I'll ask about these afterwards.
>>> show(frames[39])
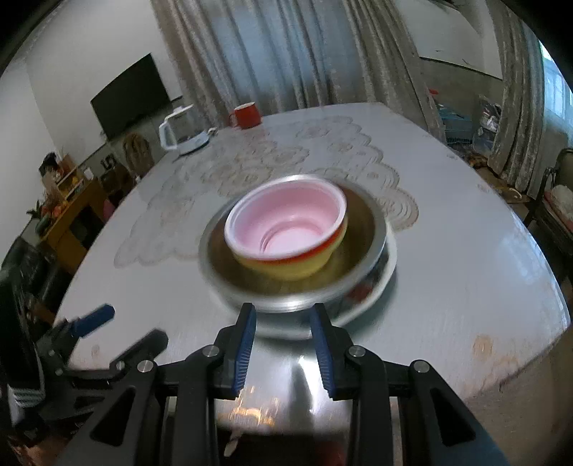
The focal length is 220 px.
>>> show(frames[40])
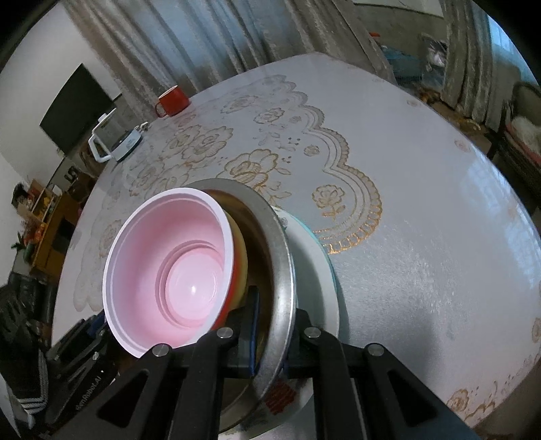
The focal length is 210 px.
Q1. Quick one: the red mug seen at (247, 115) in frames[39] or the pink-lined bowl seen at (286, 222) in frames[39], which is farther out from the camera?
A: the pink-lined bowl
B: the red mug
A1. B

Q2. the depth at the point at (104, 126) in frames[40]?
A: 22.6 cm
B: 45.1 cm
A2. B

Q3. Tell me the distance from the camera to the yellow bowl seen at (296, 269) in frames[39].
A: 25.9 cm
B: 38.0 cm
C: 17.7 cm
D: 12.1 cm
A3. C

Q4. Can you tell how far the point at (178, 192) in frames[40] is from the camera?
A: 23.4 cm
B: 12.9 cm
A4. B

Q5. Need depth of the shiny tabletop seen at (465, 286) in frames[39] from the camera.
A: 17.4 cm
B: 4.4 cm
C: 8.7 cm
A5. A

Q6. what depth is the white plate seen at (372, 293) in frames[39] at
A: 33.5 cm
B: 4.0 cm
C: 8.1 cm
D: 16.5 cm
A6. D

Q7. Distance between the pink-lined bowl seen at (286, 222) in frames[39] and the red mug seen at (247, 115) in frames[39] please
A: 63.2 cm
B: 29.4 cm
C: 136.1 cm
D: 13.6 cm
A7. A

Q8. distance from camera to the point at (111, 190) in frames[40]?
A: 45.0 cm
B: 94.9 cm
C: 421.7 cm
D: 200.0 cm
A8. A

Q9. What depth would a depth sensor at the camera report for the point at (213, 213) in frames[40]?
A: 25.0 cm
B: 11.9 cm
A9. B

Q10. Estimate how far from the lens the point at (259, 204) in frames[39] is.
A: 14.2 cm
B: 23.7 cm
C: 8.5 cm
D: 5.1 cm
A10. B

